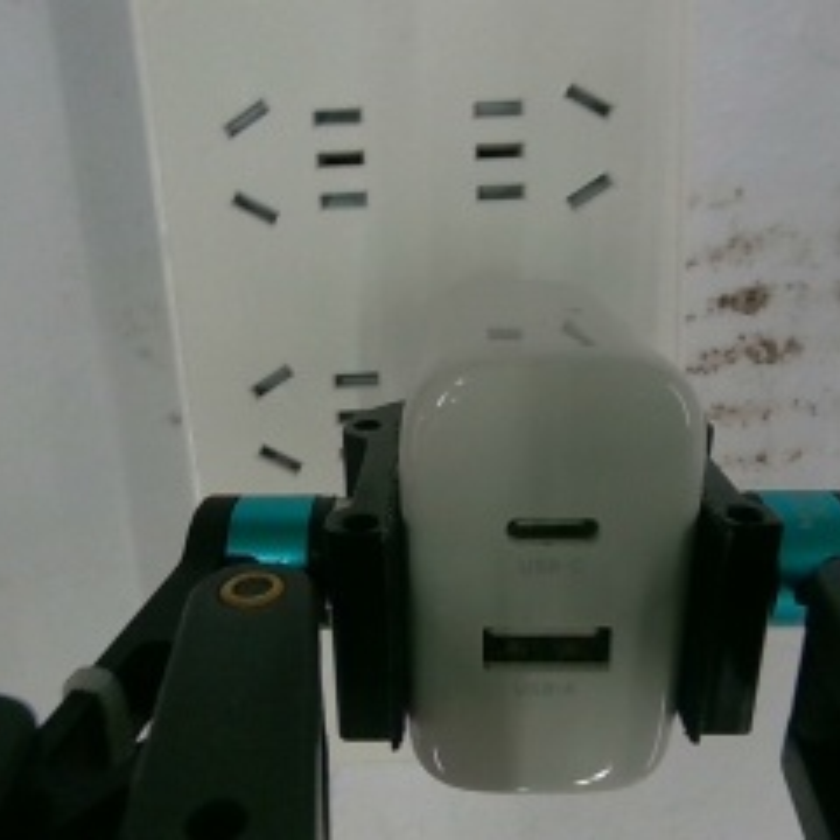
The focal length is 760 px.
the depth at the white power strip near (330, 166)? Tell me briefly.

Looks like 0.121 m.

